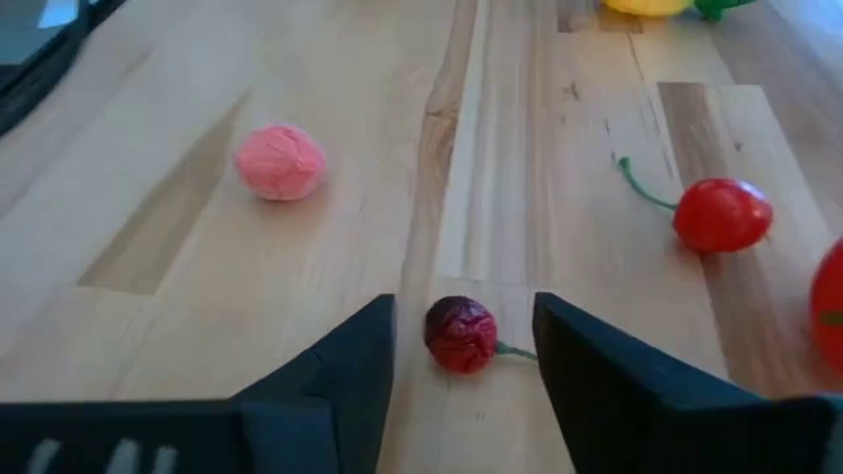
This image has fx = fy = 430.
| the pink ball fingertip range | 85 millimeters |
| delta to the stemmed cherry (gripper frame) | 78 millimeters right, then 17 millimeters up, then 27 millimeters forward |
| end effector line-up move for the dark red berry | 1 millimeter left, then 10 millimeters down |
